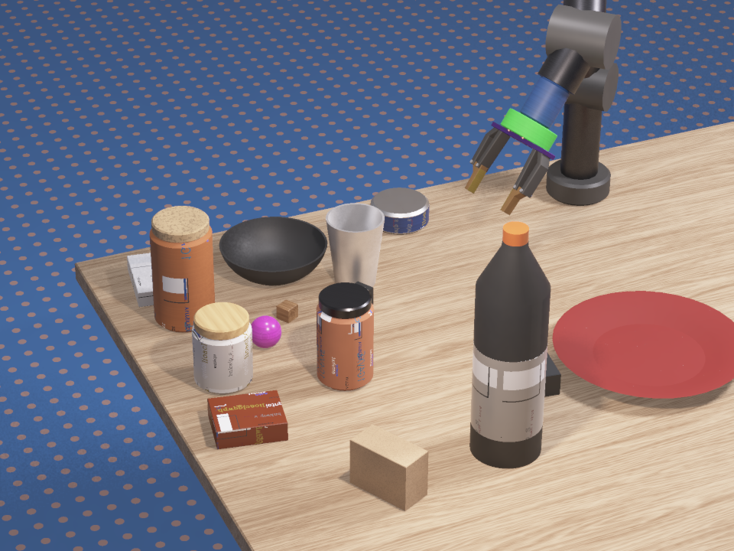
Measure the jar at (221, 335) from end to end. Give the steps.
True size ≈ 11.5 cm
Opposite edges: (221, 302), (223, 393)
Size in pixels = √((223 - 221)² + (393 - 302)²) = 91 px
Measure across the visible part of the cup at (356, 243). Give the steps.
True size ≈ 7.1 cm
Opposite edges: (328, 241), (380, 246)
Size in pixels = √((380 - 328)² + (246 - 241)²) = 52 px
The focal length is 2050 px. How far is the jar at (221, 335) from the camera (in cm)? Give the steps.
Distance = focal length × true size / size in pixels = 2050 × 11.5 / 91 = 259.1 cm
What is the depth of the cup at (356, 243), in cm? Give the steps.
Distance = focal length × true size / size in pixels = 2050 × 7.1 / 52 = 279.9 cm
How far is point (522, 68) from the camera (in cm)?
498.7
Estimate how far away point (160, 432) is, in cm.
369.8
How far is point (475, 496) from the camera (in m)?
2.426
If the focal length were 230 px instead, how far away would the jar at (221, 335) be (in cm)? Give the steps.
Distance = focal length × true size / size in pixels = 230 × 11.5 / 91 = 29.1 cm
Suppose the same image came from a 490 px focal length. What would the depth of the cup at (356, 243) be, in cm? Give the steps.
Distance = focal length × true size / size in pixels = 490 × 7.1 / 52 = 66.9 cm
